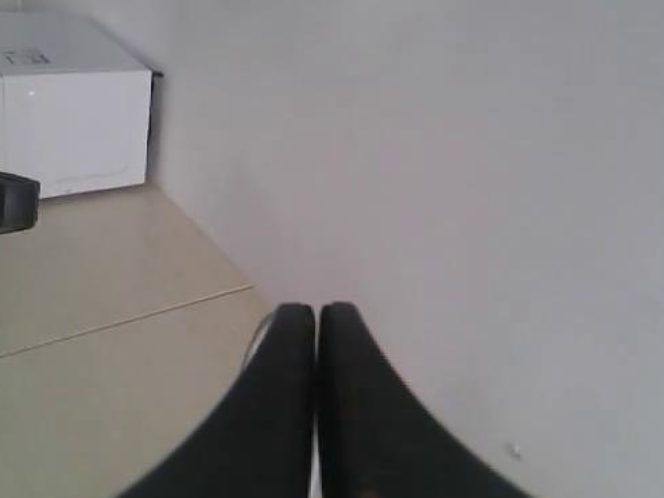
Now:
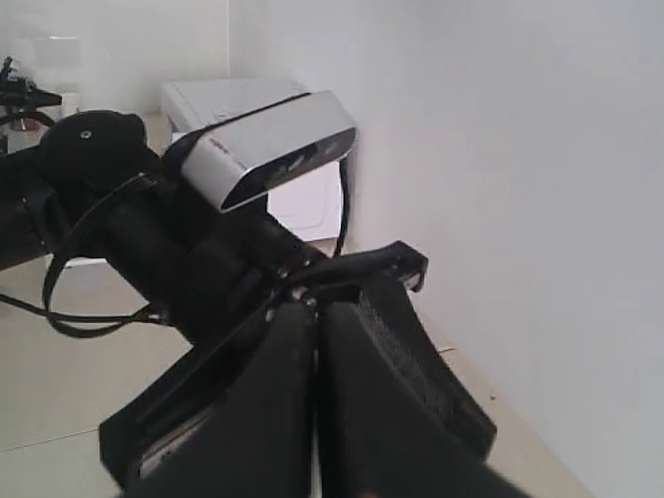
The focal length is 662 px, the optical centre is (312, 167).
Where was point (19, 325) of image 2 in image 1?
out of view
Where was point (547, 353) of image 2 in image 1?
[333, 284]
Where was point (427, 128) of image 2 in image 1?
[231, 76]
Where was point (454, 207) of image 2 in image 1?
[255, 154]
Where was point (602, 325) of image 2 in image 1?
[378, 256]
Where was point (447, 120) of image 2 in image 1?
[250, 69]
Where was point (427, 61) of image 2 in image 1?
[232, 9]
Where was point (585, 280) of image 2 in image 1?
[365, 218]
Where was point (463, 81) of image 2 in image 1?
[266, 31]
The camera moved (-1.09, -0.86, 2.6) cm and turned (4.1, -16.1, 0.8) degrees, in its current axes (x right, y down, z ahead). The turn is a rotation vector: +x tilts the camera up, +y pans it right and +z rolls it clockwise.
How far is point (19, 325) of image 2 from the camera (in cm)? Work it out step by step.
In image 1: out of view, so can't triangulate
Estimated depth ~ 110.9 cm
